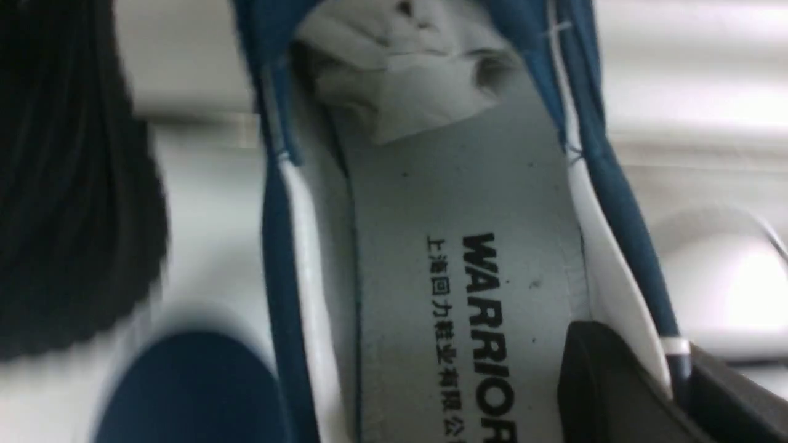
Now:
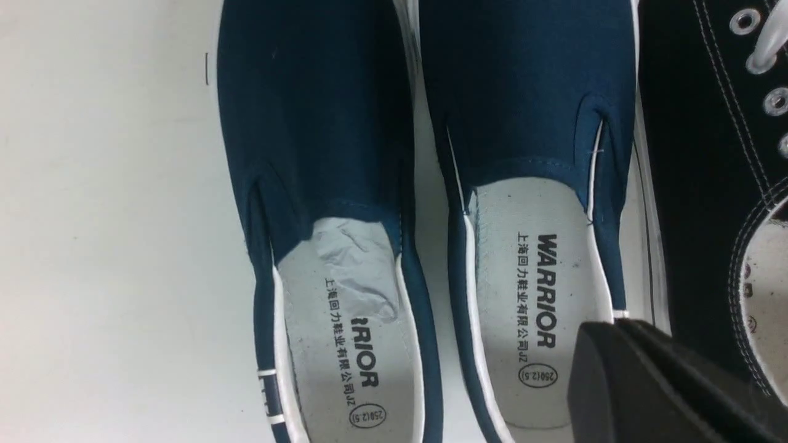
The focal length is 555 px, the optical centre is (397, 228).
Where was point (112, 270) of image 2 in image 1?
out of view
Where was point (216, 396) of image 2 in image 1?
out of view
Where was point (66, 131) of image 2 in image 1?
out of view
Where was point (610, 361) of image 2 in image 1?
on the gripper
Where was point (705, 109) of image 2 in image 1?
out of view
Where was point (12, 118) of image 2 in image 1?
out of view
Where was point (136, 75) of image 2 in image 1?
out of view
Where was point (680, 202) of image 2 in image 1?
out of view
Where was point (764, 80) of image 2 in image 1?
out of view
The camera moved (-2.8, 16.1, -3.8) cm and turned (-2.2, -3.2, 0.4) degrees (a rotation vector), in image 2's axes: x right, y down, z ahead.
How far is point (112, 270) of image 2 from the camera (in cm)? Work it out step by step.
Same point in image 1: out of view, so can't triangulate
Estimated depth ≈ 28.4 cm
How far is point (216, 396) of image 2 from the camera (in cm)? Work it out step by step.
Same point in image 1: out of view, so can't triangulate
Estimated depth ≈ 27.9 cm
